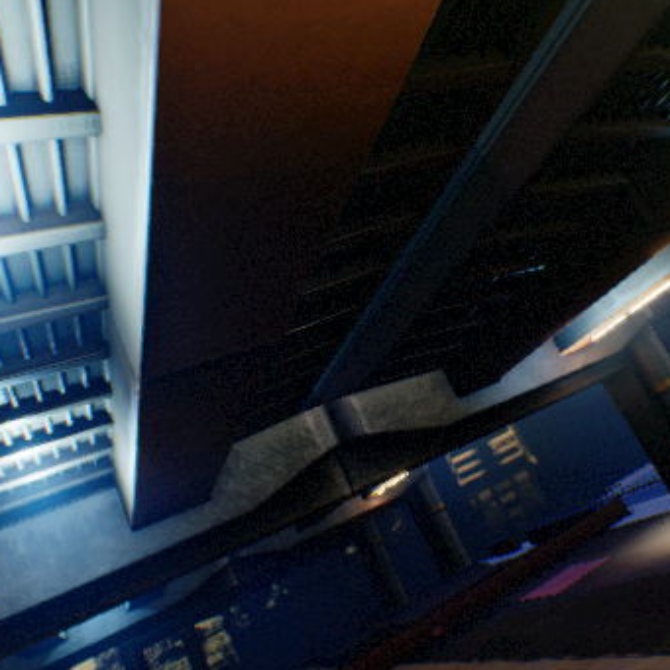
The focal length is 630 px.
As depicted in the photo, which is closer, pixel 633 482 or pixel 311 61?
pixel 311 61

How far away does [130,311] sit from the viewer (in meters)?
7.88

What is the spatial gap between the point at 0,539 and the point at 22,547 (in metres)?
0.54

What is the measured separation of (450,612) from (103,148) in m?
25.2

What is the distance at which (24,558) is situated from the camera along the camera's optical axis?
1699 cm

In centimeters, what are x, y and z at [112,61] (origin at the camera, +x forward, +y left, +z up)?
(520, 171, 216)

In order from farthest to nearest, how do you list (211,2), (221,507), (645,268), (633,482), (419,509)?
(419,509) → (633,482) → (645,268) → (221,507) → (211,2)

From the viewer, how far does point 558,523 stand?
3539cm

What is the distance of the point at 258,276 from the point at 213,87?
3.11 meters

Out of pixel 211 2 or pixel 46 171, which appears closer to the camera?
pixel 211 2

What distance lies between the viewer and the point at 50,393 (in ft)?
39.0

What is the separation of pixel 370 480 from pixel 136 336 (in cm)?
1499

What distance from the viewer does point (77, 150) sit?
695cm

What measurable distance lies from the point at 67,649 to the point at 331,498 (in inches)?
1039

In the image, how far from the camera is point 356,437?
68.2ft

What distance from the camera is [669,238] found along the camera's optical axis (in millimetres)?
14784

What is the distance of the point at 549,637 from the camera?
55.8 ft

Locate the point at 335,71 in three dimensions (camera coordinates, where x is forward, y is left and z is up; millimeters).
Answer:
(4912, -28, 2057)

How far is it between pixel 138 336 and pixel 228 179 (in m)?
2.99

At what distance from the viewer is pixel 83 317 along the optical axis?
1009cm

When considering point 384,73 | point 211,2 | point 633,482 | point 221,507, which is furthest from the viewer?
point 633,482

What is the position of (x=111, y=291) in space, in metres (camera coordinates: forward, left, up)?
(8.88, 2.93, 0.59)

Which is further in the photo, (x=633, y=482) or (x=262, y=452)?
(x=633, y=482)
